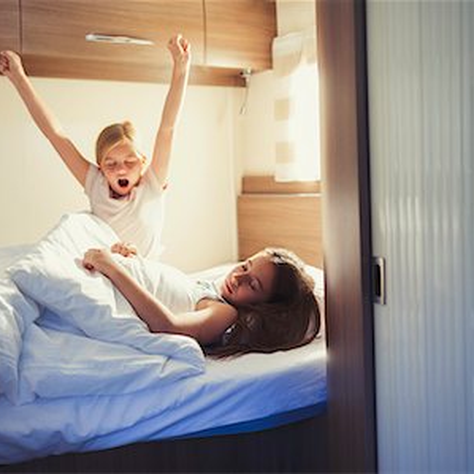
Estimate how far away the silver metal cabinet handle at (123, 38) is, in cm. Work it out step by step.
Opposite edges: (85, 37), (153, 42)
Real span ≈ 24.5 cm
Span in the image = √((153 - 85)² + (42 - 37)²) = 68 px
Focal length ≈ 710 px
Depth = focal length · real span / span in the image = 710 · 24.5 / 68 = 255.8 cm
